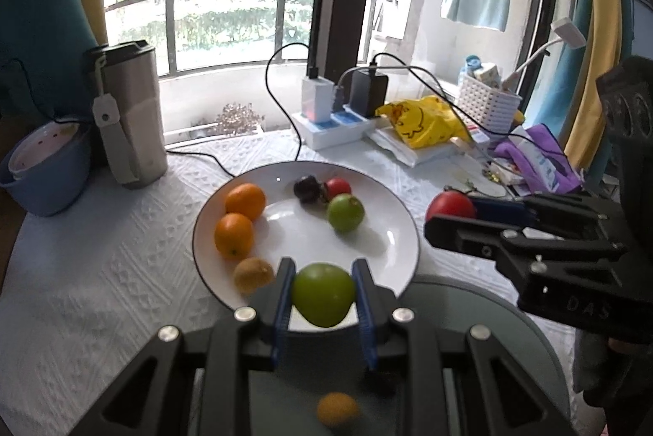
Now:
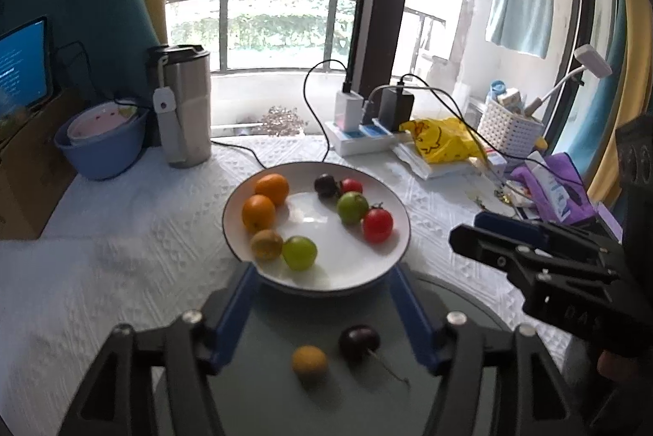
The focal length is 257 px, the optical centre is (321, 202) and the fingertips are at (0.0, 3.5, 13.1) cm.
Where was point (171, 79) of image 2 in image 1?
[112, 84]
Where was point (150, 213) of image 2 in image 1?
[108, 250]
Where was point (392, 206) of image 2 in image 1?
[388, 203]
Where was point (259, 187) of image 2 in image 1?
[230, 202]
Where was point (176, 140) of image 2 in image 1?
[124, 156]
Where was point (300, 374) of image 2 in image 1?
[331, 428]
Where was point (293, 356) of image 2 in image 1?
[318, 410]
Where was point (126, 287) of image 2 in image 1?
[99, 349]
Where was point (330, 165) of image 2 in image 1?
[305, 163]
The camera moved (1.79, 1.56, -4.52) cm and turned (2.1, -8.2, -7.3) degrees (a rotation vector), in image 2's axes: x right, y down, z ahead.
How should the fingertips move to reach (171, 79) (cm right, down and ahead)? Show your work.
Match in image 1: (112, 84)
Lens distortion: too large to triangulate
Depth ≈ 23.3 cm
Right of the camera ≈ -17.1 cm
Down from the camera ≈ -14.0 cm
From the fingertips = (right, down, depth) - fingertips = (-17.1, -14.0, 23.3) - (0.0, 3.5, 13.1) = (-17.1, -17.5, 10.2) cm
Between the fingers? no
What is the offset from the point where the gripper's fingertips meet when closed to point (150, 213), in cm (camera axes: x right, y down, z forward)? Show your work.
Match in image 1: (108, 250)
Lens distortion: too large to triangulate
Depth ≈ 25.2 cm
Right of the camera ≈ -20.0 cm
Down from the camera ≈ 1.3 cm
From the fingertips = (right, down, depth) - fingertips = (-20.0, 1.3, 25.2) - (0.0, 3.5, 13.1) = (-20.0, -2.2, 12.1) cm
Between the fingers? no
